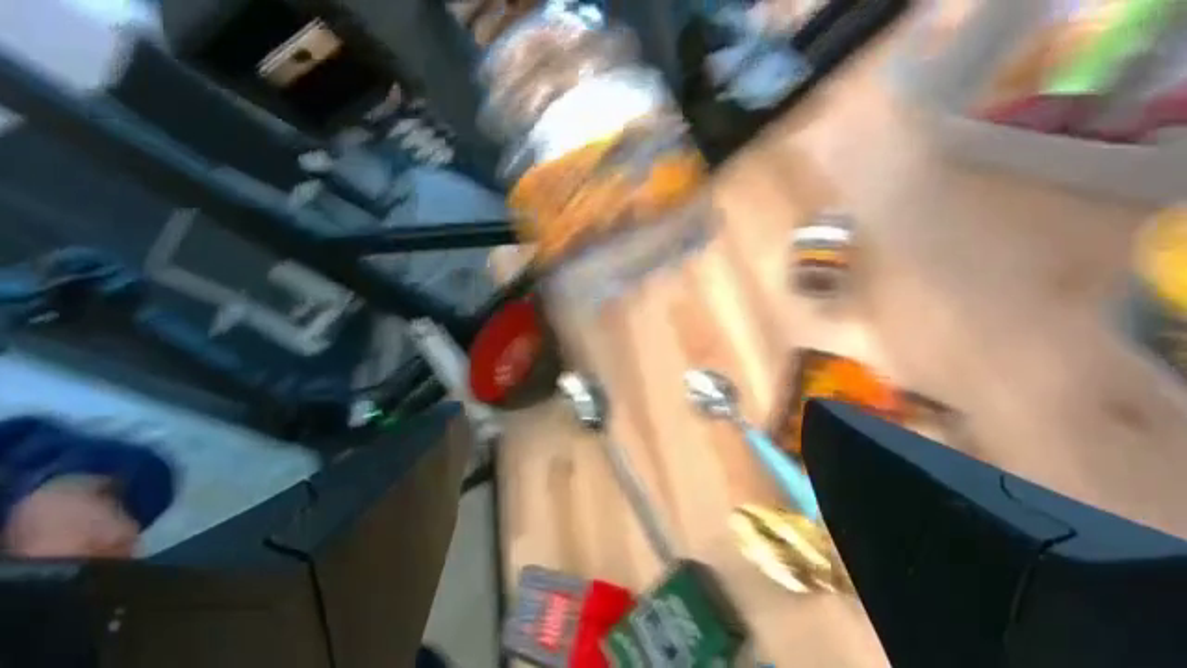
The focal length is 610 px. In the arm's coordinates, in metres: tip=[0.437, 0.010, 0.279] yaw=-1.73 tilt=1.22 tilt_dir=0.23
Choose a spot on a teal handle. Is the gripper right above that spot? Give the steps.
Teal handle: pixel (789, 474)
Going straight down, the gripper lands at: (1086, 664)
Error right in the image ≈ -0.108 m
Error up in the image ≈ 0.121 m
Image right, in the arm's axes = (cos(yaw), sin(yaw)) = (cos(-1.73), sin(-1.73)) = (-0.159, -0.987)
Image up, in the arm's axes = (-sin(yaw), cos(yaw)) = (0.987, -0.159)
Move = error right * image right + error up * image up = -0.108 * (-0.159, -0.987) + 0.121 * (0.987, -0.159) = (0.137, 0.087) m
Target = tip + move = (0.437, 0.010) + (0.137, 0.087) = (0.574, 0.097) m
Length of the move = sqrt(0.137^2 + 0.087^2) = 0.162 m
Lined up (within 0.02 m)? 0.162 >= 0.02, so no
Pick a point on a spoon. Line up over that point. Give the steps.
Spoon: pixel (711, 388)
Going straight down, the gripper lands at: (1086, 664)
Error right in the image ≈ -0.148 m
Error up in the image ≈ 0.203 m
Image right, in the arm's axes = (cos(yaw), sin(yaw)) = (cos(-1.73), sin(-1.73)) = (-0.159, -0.987)
Image up, in the arm's axes = (-sin(yaw), cos(yaw)) = (0.987, -0.159)
Move = error right * image right + error up * image up = -0.148 * (-0.159, -0.987) + 0.203 * (0.987, -0.159) = (0.224, 0.114) m
Target = tip + move = (0.437, 0.010) + (0.224, 0.114) = (0.661, 0.124) m
Length of the move = sqrt(0.224^2 + 0.114^2) = 0.251 m
Lined up to begin with (within 0.02 m)? 0.251 >= 0.02, so no
